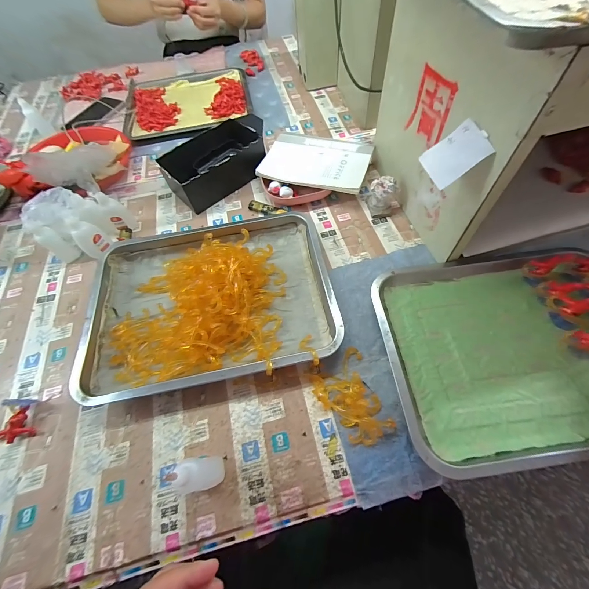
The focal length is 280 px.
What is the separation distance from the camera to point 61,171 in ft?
1.632

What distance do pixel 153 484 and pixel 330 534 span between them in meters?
0.278

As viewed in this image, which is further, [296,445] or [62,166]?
[62,166]

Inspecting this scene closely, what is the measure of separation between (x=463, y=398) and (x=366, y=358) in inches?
4.82

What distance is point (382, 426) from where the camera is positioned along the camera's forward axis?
12.66 inches

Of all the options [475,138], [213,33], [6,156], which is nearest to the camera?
[475,138]

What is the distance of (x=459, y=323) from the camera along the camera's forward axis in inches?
15.03

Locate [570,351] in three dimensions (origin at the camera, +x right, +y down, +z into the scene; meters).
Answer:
(0.359, 0.074, 0.352)

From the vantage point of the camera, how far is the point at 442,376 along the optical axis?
34.9 centimetres

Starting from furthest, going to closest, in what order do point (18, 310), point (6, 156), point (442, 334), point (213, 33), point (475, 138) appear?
1. point (213, 33)
2. point (6, 156)
3. point (18, 310)
4. point (442, 334)
5. point (475, 138)

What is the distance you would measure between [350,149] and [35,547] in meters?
0.695

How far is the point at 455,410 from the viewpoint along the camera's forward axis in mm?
330

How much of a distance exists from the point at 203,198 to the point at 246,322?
27.3cm

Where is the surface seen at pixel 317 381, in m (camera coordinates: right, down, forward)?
(0.031, 0.112, 0.362)

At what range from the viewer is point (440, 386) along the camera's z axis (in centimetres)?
34.2

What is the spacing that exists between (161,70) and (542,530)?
1735 millimetres

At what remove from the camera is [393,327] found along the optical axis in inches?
15.06

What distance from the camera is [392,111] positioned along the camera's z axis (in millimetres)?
440

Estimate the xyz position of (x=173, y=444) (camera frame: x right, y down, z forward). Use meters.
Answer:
(-0.145, 0.180, 0.344)

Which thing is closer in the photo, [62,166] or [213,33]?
[62,166]

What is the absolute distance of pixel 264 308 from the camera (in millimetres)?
416

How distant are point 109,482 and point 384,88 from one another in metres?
0.667

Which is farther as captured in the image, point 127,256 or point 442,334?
point 127,256
